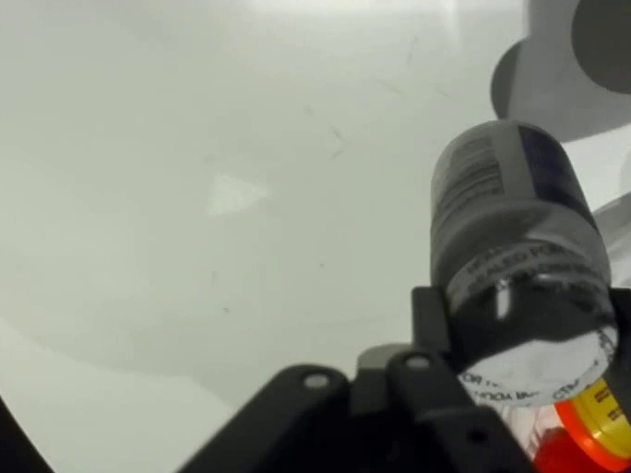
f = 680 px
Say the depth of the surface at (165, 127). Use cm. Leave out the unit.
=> 31.8
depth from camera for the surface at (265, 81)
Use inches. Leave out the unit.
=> 11.5
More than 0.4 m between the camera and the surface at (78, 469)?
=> Yes
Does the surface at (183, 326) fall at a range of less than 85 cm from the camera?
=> Yes
